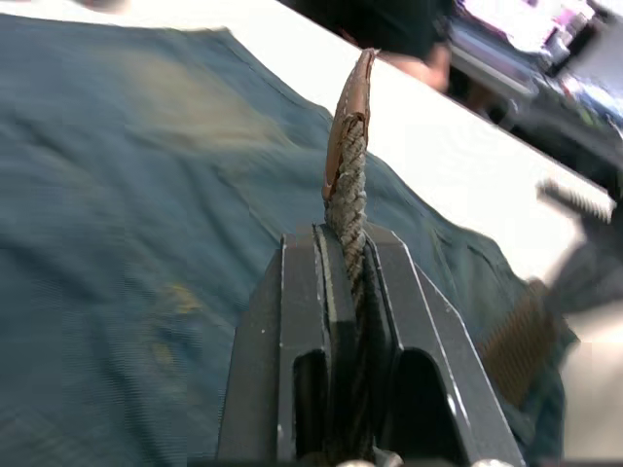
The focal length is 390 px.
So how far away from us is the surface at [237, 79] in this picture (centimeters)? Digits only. 43.6
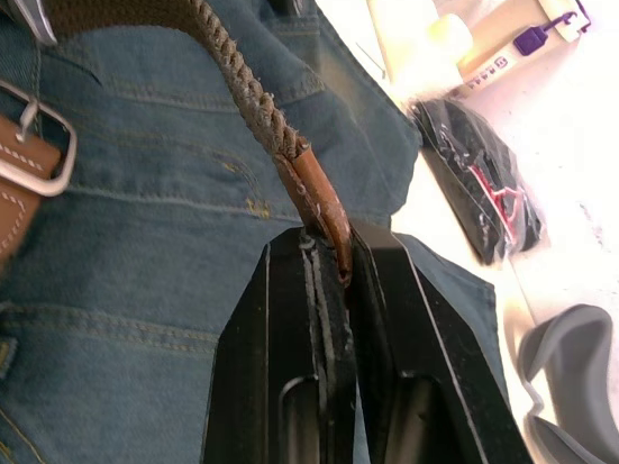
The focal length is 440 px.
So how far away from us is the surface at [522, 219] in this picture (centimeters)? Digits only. 54.0
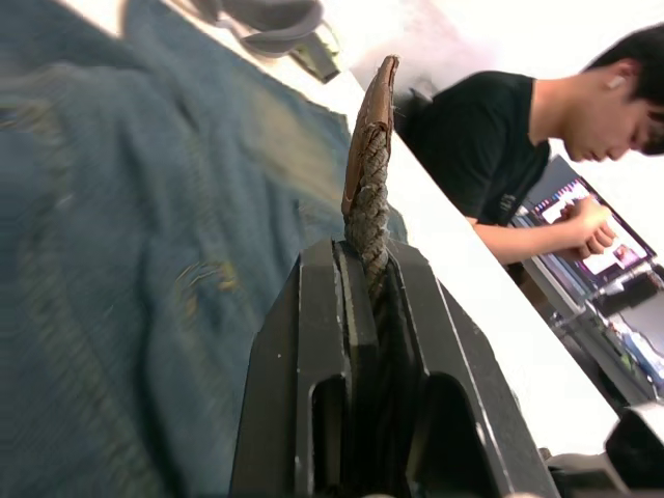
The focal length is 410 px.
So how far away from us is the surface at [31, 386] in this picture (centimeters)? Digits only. 13.5
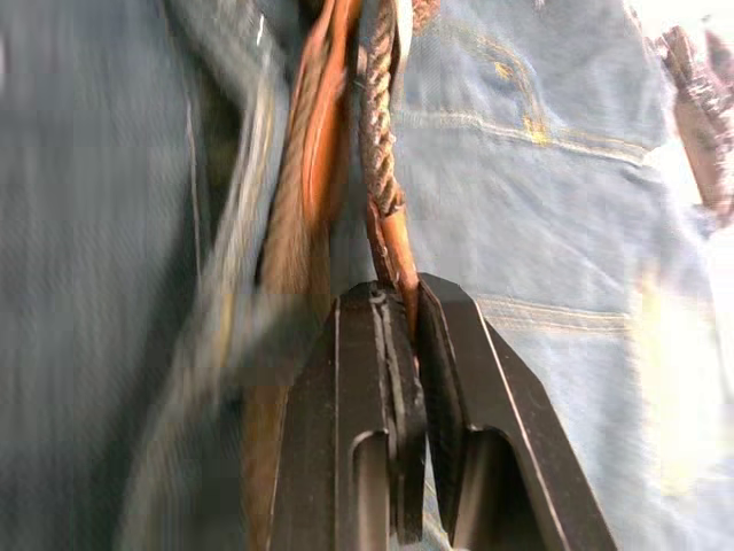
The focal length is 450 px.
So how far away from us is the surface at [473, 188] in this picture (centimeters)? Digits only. 17.9
